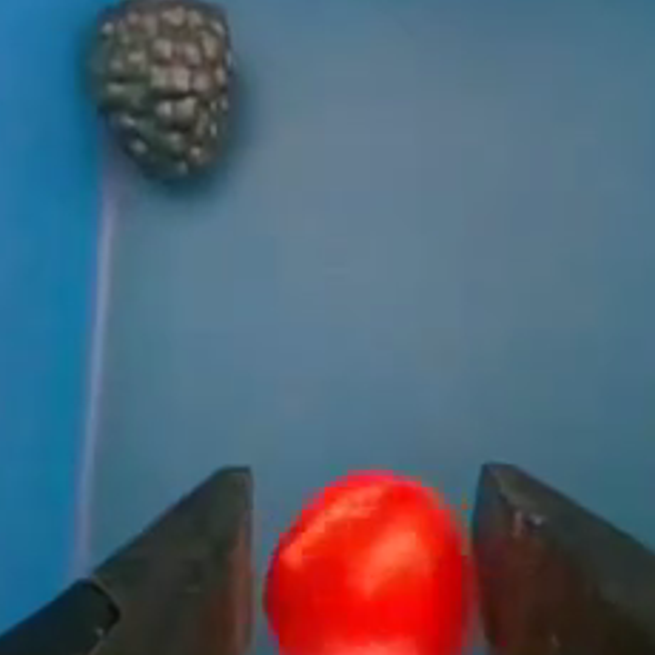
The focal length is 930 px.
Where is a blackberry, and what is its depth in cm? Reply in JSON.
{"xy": [163, 81], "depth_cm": 13.4}
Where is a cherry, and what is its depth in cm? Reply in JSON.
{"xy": [368, 588], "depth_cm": 9.9}
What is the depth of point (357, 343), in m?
0.14
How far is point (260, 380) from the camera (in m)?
0.14
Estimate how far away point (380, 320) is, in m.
0.14
